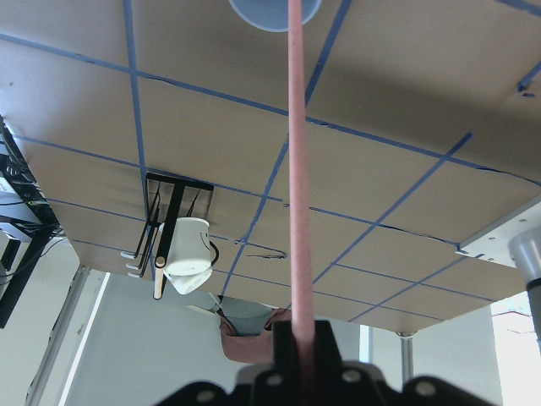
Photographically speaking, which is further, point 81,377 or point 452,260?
point 81,377

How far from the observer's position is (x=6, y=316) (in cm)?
112.6

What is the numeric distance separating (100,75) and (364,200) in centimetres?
48.9

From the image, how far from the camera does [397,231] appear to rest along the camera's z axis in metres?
0.827

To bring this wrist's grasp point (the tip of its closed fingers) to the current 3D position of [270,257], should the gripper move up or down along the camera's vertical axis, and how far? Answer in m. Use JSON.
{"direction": "down", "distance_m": 0.091}

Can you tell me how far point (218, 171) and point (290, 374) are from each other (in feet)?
2.044

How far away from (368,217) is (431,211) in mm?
119

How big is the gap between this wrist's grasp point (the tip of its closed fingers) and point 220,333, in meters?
2.320

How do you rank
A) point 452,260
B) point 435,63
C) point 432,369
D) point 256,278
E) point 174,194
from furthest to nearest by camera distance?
point 432,369
point 256,278
point 452,260
point 174,194
point 435,63

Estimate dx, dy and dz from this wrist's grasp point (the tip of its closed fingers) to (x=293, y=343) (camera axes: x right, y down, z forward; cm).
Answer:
(-0.4, -1.0, -2.2)

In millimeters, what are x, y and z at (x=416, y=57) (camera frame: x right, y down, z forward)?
(167, -169, 463)

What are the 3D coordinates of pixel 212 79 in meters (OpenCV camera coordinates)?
(-0.086, -0.165, 0.533)

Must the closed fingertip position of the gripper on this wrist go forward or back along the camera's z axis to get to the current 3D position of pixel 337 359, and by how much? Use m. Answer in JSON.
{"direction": "back", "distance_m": 0.033}

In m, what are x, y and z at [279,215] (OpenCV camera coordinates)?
(0.008, 0.032, 0.835)

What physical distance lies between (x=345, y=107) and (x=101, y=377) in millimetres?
2165

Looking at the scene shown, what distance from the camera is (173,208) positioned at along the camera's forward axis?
0.726m

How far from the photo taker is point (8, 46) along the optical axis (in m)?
0.527

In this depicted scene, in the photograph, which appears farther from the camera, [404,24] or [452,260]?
[452,260]

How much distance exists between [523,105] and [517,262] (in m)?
0.381

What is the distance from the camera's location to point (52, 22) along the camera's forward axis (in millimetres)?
485

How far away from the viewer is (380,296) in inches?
46.72

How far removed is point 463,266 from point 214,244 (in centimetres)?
61.2

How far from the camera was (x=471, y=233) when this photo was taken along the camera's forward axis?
792mm

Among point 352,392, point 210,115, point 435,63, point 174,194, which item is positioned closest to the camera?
point 352,392

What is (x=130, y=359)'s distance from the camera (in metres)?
2.175

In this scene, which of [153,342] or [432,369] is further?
[432,369]

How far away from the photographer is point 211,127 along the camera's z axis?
2.031ft
